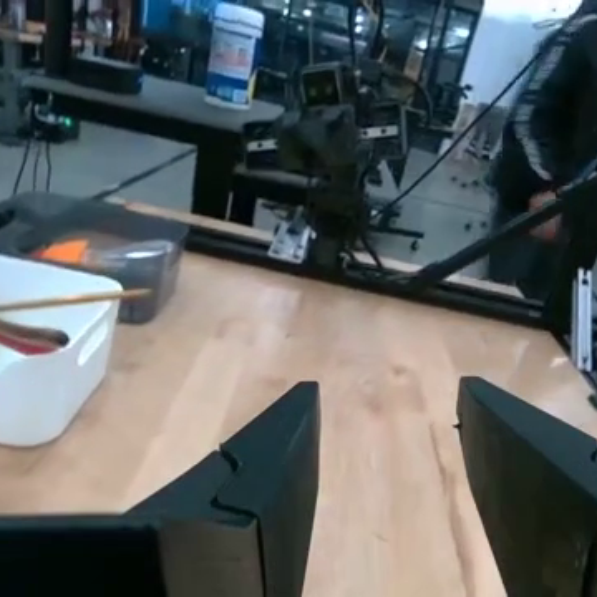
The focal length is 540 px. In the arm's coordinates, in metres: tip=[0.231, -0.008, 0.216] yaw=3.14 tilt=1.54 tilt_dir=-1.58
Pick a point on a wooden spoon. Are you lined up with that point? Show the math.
Wooden spoon: pixel (73, 300)
Where the gripper would land if it went straight down: below the picture
Error right in the picture ≈ -0.191 m
Error up in the picture ≈ 0.307 m
Picture right, in the arm's axes = (cos(yaw), sin(yaw)) = (cos(3.14), sin(3.14)) = (-1.000, 0.002)
Picture up, in the arm's axes = (-sin(yaw), cos(yaw)) = (-0.002, -1.000)
Move = error right × picture right + error up × picture up = -0.191 × (-1.000, 0.002) + 0.307 × (-0.002, -1.000) = (0.190, -0.307) m
Target = tip + move = (0.231, -0.008) + (0.190, -0.307) = (0.421, -0.315) m
Distance to move = √(0.190² + (-0.307)²) = 0.361 m
Lined up (within 0.02 m)? 0.361 ≥ 0.02, so no
